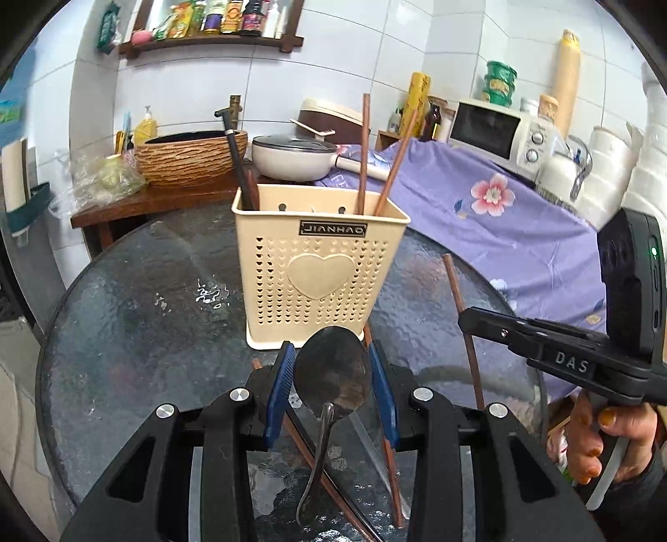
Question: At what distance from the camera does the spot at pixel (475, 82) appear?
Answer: Close to 76.0 cm.

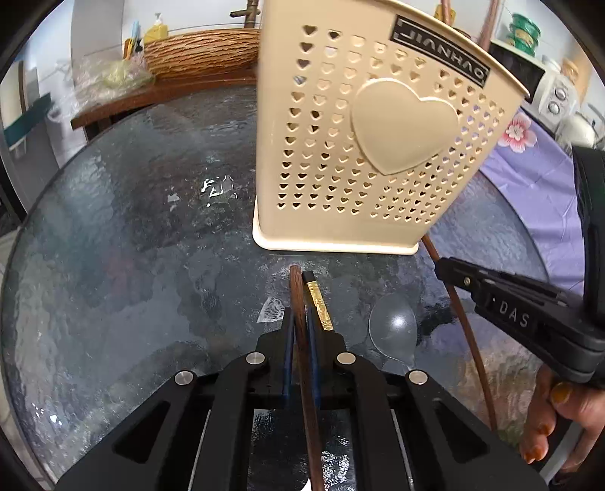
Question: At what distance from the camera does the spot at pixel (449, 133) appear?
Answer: Close to 8.5 cm.

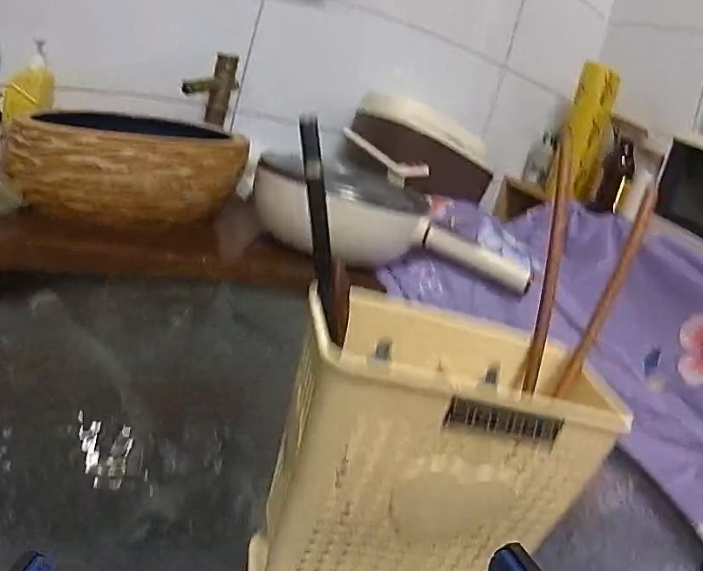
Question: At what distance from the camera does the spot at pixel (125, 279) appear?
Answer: Close to 57.1 cm.

